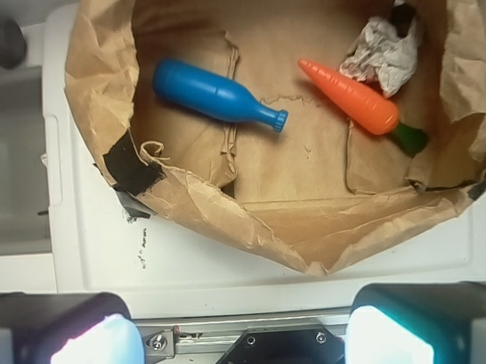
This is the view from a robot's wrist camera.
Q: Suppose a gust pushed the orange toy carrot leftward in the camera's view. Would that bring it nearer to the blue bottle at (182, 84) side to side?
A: yes
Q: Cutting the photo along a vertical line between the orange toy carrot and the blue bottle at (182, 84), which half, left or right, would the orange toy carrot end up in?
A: right
